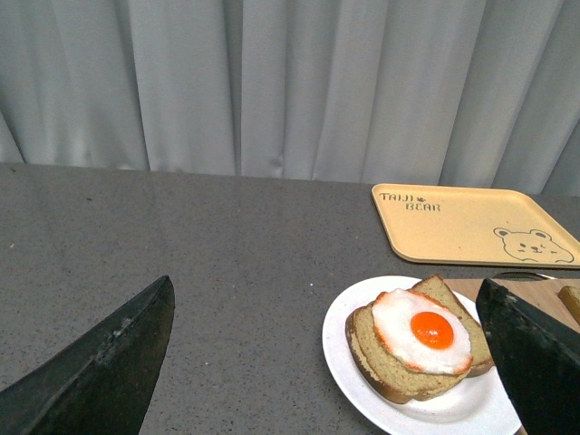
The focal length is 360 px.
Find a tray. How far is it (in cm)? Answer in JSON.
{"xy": [436, 224], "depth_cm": 62.6}
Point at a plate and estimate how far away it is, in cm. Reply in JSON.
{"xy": [458, 405], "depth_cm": 33.7}
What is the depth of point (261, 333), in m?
0.407
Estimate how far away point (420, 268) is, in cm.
52.4
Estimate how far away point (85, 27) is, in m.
0.583
